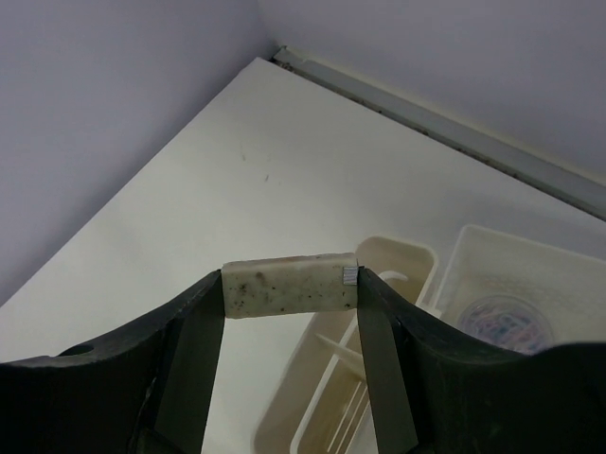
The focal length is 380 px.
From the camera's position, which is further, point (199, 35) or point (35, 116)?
point (199, 35)

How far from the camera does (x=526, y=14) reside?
25.9 cm

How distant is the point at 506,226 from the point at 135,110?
45.7 centimetres

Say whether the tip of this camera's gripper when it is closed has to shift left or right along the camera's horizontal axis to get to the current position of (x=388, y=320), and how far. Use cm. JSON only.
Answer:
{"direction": "right", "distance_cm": 2.6}

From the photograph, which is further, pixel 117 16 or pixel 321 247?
pixel 117 16

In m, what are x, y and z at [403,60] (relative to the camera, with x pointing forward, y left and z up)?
(0.393, -0.105, 0.180)

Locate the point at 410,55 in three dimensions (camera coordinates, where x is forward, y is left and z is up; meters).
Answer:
(0.381, -0.108, 0.179)

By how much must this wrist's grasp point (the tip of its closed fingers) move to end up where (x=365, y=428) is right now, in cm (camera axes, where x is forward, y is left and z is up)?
(11.1, -4.8, -12.1)

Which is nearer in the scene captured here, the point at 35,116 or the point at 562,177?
the point at 562,177

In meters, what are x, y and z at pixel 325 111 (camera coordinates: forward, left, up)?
(0.448, -0.024, 0.142)

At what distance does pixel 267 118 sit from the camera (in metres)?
0.479

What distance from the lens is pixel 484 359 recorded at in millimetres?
60

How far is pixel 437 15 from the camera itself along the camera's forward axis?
0.317 meters

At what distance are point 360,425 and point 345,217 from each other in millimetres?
189

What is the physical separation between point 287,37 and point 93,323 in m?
0.456

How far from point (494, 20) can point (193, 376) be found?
0.320 m

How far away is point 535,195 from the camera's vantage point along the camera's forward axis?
0.316 meters

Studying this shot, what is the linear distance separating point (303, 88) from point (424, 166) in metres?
0.204

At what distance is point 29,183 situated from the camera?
0.455 m

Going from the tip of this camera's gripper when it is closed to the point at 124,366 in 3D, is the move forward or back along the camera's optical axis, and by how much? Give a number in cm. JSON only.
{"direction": "back", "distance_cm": 8.5}

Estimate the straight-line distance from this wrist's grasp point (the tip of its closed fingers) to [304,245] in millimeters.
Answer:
224

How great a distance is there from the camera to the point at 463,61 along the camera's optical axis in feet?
1.097

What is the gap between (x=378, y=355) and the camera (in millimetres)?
106

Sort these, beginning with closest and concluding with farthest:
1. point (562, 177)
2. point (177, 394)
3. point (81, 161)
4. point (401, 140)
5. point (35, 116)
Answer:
point (177, 394)
point (562, 177)
point (401, 140)
point (35, 116)
point (81, 161)

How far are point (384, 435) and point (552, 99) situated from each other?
310 millimetres

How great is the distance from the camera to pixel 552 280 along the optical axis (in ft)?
0.750

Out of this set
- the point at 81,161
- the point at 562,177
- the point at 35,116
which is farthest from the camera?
the point at 81,161
